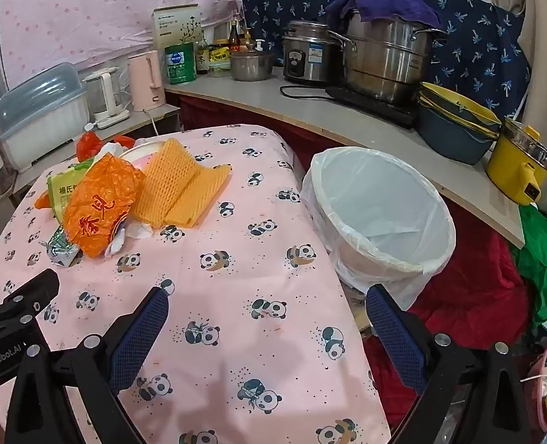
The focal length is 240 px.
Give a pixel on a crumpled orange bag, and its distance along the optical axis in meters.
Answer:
(99,204), 0.256 meters

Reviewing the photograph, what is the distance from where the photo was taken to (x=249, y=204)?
0.358 metres

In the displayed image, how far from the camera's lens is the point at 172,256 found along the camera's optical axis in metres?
0.285

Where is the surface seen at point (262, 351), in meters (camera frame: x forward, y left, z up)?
(0.203, 0.010, -0.120)

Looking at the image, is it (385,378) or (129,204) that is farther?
(385,378)

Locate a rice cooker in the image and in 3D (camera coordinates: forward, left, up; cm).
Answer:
(306, 54), at (72.1, -12.1, 59.6)

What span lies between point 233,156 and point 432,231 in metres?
0.394

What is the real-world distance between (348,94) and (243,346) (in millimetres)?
682

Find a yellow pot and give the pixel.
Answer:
(519, 165)

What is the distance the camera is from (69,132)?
2.011 ft

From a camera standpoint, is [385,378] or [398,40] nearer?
[398,40]

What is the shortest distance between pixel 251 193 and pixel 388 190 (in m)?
0.269

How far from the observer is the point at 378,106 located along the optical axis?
0.571 meters

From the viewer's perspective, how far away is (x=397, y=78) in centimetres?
51.9

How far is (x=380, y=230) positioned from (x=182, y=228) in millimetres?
399

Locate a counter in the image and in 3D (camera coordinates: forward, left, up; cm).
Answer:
[346, 121], at (54.6, -17.8, 24.4)

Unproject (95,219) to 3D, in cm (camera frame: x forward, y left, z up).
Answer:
(25.1, 22.5, 0.4)

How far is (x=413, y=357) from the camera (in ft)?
0.207

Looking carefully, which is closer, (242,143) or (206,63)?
(242,143)

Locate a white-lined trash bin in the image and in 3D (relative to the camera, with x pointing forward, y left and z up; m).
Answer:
[381, 208], at (0.474, -0.224, 0.027)

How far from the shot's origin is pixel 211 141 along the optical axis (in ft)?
1.672

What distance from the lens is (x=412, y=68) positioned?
488 mm
